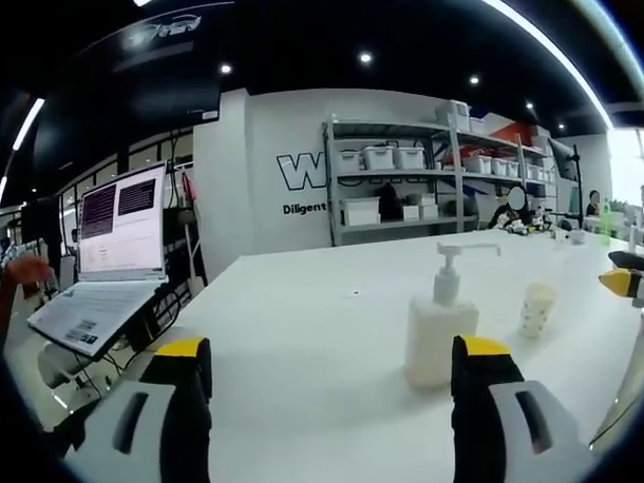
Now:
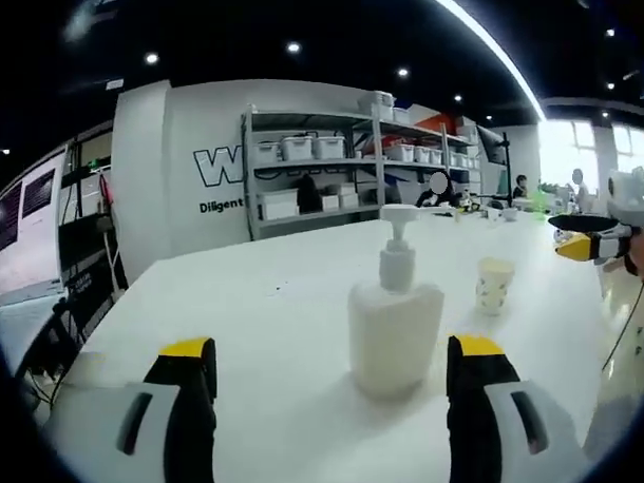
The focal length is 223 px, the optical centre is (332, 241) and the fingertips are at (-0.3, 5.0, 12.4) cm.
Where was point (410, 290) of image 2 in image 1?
[454, 306]
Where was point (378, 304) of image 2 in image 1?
[429, 314]
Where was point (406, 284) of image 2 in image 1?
[451, 301]
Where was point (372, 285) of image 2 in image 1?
[426, 298]
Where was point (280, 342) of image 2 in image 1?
[349, 336]
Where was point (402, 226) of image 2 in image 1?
[452, 257]
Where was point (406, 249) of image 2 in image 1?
[454, 275]
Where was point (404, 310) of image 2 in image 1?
[448, 321]
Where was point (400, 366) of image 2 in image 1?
[440, 364]
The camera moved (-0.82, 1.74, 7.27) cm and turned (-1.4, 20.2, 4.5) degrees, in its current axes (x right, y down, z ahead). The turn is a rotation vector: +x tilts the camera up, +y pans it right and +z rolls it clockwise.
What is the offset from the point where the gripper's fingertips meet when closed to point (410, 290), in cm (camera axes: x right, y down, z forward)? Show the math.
In image 1: (454, 306)
Lens distortion: too large to triangulate
Depth by eye ~ 17.7 cm
Right of the camera ~ 6.6 cm
Down from the camera ~ 4.1 cm
From the fingertips = (right, down, depth) - fingertips = (6.6, 4.1, 17.7) - (-0.3, 5.0, 12.4) = (6.9, -0.9, 5.3) cm
Between the fingers? no
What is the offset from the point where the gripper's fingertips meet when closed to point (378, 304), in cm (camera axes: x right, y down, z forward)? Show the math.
In image 1: (429, 314)
Lens distortion: too large to triangulate
Depth by eye ~ 16.7 cm
Right of the camera ~ 3.6 cm
Down from the camera ~ 4.9 cm
From the fingertips = (right, down, depth) - fingertips = (3.6, 4.9, 16.7) - (-0.3, 5.0, 12.4) = (3.9, -0.1, 4.3) cm
Between the fingers? no
